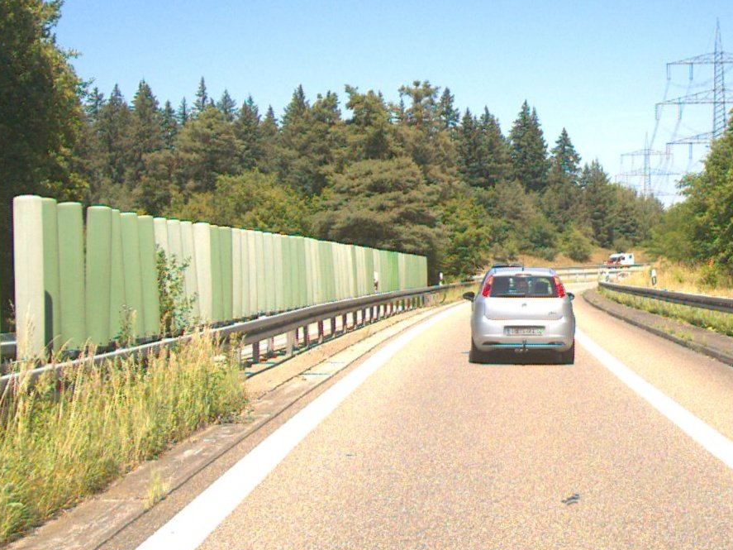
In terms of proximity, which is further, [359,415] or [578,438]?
[359,415]

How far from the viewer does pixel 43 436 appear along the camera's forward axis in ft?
29.1

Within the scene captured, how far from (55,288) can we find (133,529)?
12.0ft

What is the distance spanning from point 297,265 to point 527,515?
15742 millimetres

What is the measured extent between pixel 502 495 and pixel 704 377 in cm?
1025

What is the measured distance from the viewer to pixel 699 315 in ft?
105

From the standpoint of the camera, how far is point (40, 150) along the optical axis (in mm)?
38046

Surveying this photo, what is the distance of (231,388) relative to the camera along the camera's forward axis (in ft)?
45.1

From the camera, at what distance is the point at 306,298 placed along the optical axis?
79.5 ft

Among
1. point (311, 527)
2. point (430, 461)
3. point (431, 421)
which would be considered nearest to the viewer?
point (311, 527)

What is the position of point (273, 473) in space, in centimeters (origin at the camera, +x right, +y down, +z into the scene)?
(-66, 136, 975)

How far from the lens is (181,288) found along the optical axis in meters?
14.9

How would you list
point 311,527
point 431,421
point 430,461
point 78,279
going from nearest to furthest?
point 311,527, point 430,461, point 78,279, point 431,421

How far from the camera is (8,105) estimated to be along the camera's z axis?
41.5 metres

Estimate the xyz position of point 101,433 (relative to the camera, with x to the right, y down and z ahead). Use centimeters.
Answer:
(-177, 101, 925)

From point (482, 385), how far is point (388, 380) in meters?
1.28

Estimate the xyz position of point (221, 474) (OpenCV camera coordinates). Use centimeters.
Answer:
(-103, 136, 976)

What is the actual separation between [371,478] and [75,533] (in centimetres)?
248

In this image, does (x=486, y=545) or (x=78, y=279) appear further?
(x=78, y=279)

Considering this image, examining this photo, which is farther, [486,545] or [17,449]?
[17,449]

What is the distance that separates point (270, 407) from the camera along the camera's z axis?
561 inches

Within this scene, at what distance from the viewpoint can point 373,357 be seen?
21.5 m

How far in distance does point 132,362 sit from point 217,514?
8.52 ft
